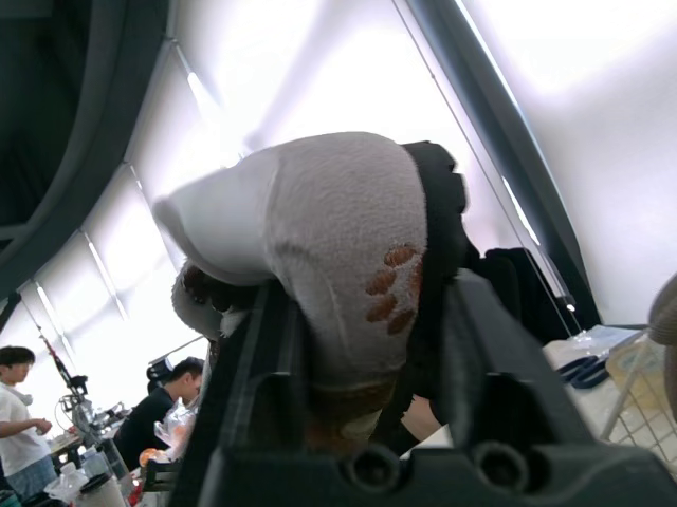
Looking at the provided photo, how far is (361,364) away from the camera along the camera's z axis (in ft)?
0.247

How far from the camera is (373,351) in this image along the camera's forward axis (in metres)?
0.074

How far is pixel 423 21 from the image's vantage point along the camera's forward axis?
1.012 m

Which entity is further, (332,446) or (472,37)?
(472,37)

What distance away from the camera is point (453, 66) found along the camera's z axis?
39.52 inches

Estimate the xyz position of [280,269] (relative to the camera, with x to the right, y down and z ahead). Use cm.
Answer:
(-1.0, 0.3, 7.2)

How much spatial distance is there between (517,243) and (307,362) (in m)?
1.109

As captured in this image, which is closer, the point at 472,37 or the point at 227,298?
the point at 227,298

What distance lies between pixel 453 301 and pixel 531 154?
105.1 cm

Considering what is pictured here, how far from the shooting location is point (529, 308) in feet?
3.252

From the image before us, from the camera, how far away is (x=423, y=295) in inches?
2.91

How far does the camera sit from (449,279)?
2.96 inches

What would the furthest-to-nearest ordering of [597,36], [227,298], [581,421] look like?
[597,36], [227,298], [581,421]

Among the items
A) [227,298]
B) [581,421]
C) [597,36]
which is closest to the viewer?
[581,421]

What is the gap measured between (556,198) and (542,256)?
146mm

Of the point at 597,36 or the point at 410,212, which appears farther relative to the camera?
the point at 597,36

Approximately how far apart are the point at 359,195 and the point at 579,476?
5.1 centimetres

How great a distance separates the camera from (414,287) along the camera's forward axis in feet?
0.232

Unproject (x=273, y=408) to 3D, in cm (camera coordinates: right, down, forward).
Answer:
(-1.1, 2.5, 6.6)

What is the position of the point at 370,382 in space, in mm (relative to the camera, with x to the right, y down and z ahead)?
(6, 25, 79)

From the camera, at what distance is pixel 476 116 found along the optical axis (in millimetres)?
1011

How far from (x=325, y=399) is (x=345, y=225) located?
3.4cm
